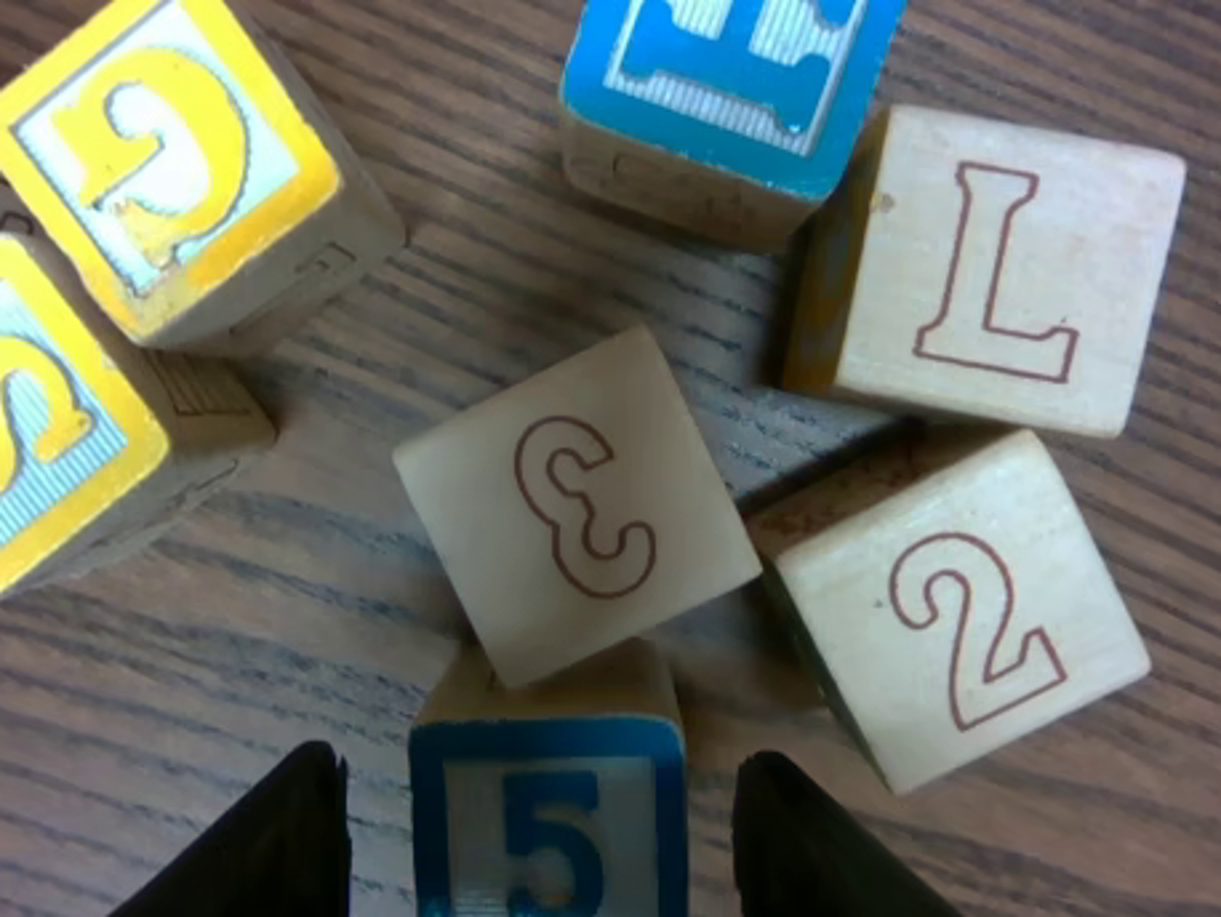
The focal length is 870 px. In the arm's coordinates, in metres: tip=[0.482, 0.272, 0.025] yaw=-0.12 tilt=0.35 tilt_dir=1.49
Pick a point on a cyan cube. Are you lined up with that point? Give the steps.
Cyan cube: pixel (715, 94)
Spot straight below the gripper: (561, 793)
Gap right in the image ~ 0.015 m
Gap up in the image ~ 0.073 m
Image right, in the arm's axes = (cos(yaw), sin(yaw)) = (cos(-0.12), sin(-0.12)) = (0.993, -0.120)
Image up, in the arm's axes = (-sin(yaw), cos(yaw)) = (0.120, 0.993)
Move = gap right * image right + gap up * image up = 0.015 * (0.993, -0.120) + 0.073 * (0.120, 0.993) = (0.024, 0.071) m
New position = tip + move = (0.482, 0.272) + (0.024, 0.071) = (0.506, 0.343) m
Length of the move = sqrt(0.024**2 + 0.071**2) = 0.075 m
Lined up (within 0.02 m)? 0.075 >= 0.02, so no
